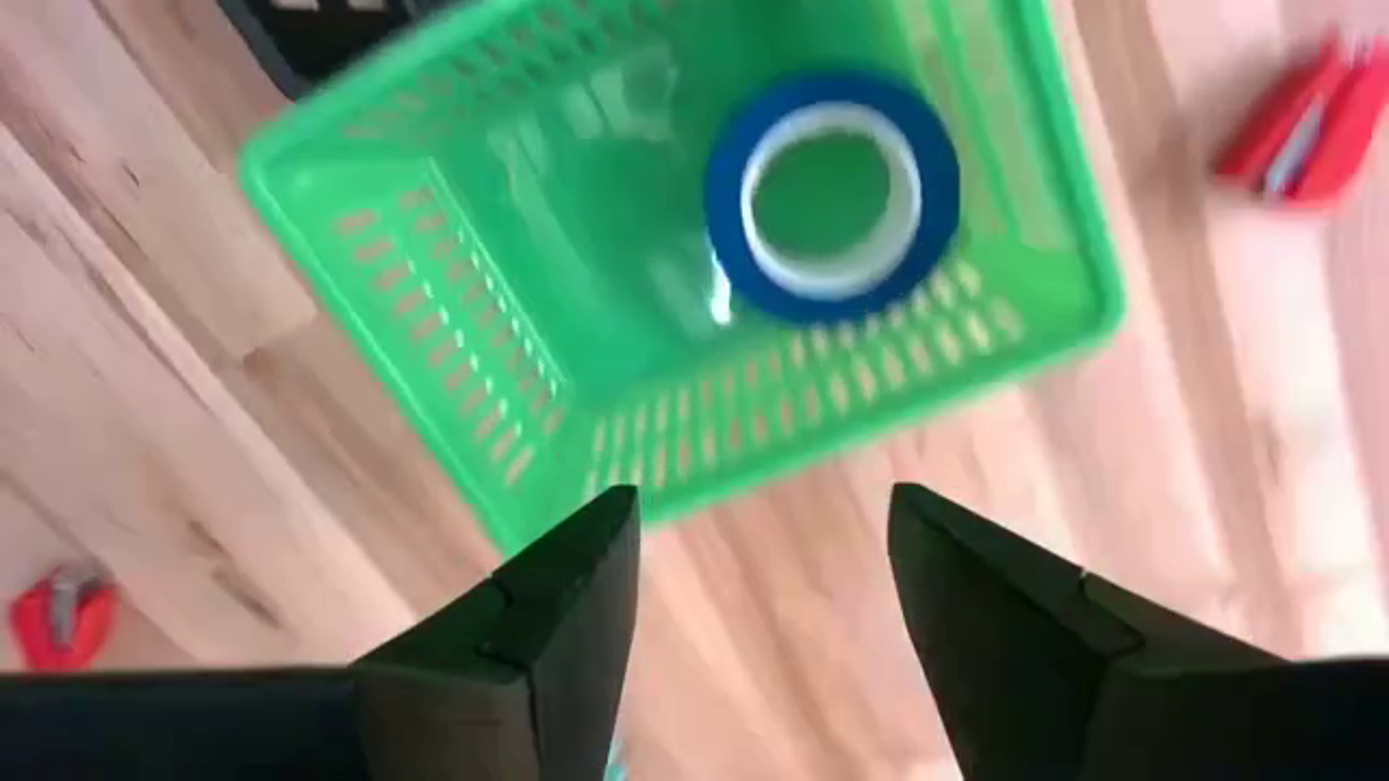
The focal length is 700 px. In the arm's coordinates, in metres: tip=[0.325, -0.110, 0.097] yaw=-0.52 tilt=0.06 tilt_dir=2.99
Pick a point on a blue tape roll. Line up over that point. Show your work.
Blue tape roll: at (847, 87)
Going straight down, the gripper lands at: (763, 327)
Error right in the image ~ 0.016 m
Error up in the image ~ 0.063 m
Image right, in the arm's axes = (cos(yaw), sin(yaw)) = (cos(-0.52), sin(-0.52)) = (0.868, -0.497)
Image up, in the arm's axes = (-sin(yaw), cos(yaw)) = (0.497, 0.868)
Move = error right * image right + error up * image up = 0.016 * (0.868, -0.497) + 0.063 * (0.497, 0.868) = (0.045, 0.047) m
New position = tip + move = (0.325, -0.110) + (0.045, 0.047) = (0.370, -0.063) m
Distance to move = sqrt(0.045**2 + 0.047**2) = 0.065 m
Lined up already (within 0.02 m)? 0.065 >= 0.02, so no
